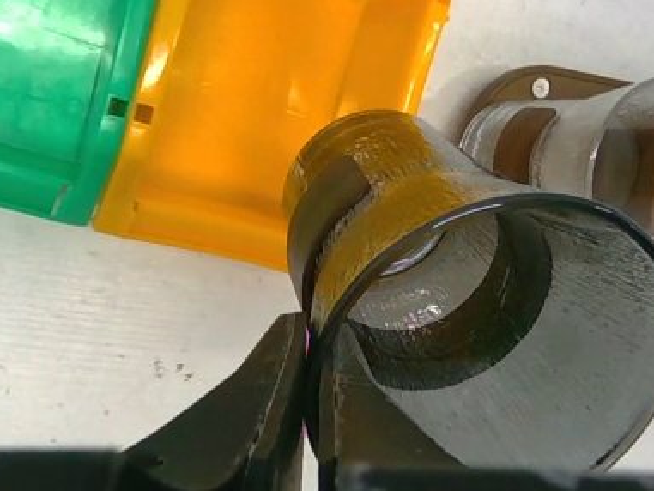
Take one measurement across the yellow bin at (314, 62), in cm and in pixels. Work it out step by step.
Actual span: about 11.6 cm
Opposite edges: (155, 19), (420, 92)
Apparent span = sqrt((420 - 155)^2 + (92 - 19)^2) = 275 px
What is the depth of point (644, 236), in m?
0.139
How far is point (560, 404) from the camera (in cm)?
16.9
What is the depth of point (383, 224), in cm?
13.8
